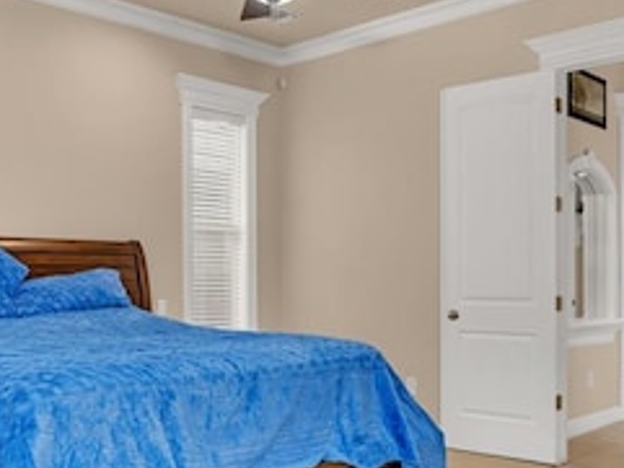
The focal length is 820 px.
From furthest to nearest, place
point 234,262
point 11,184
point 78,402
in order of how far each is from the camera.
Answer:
point 234,262, point 11,184, point 78,402

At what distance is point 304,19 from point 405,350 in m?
2.41

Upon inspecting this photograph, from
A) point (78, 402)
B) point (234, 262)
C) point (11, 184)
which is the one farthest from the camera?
point (234, 262)

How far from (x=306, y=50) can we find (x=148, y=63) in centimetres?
133

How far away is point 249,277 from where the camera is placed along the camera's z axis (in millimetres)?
6273

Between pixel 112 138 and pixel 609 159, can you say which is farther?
pixel 609 159

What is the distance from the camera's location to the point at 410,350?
5706 millimetres

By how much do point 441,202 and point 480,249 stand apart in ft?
1.45

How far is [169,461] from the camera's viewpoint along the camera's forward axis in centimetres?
251

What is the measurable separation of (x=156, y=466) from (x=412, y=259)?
138 inches

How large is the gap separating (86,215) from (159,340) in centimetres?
196

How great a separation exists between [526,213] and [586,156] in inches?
60.9

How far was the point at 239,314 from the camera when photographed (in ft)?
20.3

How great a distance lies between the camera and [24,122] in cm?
488

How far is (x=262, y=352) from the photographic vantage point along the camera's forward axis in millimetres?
3059

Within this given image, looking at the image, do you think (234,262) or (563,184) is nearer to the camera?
(563,184)

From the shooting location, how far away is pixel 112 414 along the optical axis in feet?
7.96

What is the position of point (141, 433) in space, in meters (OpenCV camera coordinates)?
(-0.54, 0.63, 2.48)

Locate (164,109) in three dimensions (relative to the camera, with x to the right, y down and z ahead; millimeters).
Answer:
(-1046, -850, 5725)

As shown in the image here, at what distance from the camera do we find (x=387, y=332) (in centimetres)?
585

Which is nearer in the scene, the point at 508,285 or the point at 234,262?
the point at 508,285

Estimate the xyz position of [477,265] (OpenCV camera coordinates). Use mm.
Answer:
(1038, 217, 5325)

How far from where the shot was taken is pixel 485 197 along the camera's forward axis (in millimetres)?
5314
